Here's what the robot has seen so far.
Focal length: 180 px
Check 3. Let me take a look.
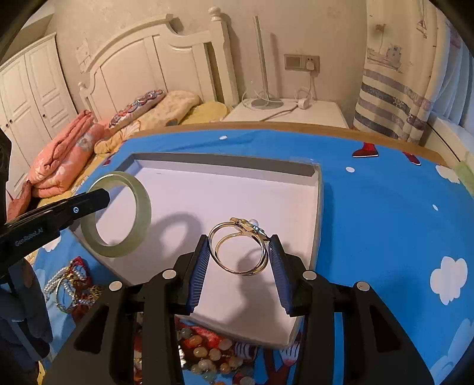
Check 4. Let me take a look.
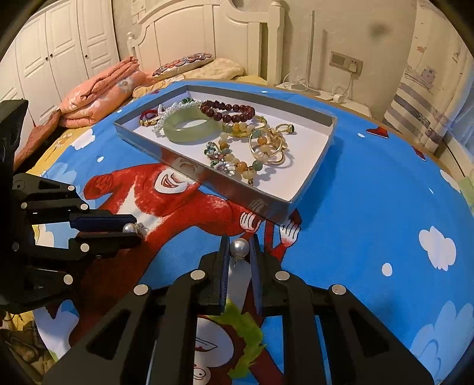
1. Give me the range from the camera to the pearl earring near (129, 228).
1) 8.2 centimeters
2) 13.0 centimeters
2
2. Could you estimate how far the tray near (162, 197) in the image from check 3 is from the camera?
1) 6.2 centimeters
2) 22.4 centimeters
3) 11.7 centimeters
2
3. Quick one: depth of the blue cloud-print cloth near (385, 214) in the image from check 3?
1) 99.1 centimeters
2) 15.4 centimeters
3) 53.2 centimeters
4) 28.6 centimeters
2
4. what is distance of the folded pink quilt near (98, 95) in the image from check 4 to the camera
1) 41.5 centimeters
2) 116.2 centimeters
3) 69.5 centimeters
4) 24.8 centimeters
3
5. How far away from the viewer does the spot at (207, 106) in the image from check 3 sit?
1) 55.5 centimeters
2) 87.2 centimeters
2
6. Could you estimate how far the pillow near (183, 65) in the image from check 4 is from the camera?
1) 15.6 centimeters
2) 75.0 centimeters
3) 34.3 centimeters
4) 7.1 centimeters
2
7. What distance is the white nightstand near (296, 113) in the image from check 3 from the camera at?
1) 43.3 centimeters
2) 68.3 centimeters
2
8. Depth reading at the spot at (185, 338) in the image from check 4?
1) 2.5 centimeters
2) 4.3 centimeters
2
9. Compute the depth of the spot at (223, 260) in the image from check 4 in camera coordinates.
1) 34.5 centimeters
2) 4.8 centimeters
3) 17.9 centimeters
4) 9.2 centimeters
4
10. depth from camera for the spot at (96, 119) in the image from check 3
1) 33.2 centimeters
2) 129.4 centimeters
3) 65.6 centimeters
2
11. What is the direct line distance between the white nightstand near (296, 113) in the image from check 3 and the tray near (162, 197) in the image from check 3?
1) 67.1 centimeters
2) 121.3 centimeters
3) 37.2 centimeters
1
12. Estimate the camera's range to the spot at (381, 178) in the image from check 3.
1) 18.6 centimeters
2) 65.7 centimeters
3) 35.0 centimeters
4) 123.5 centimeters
1
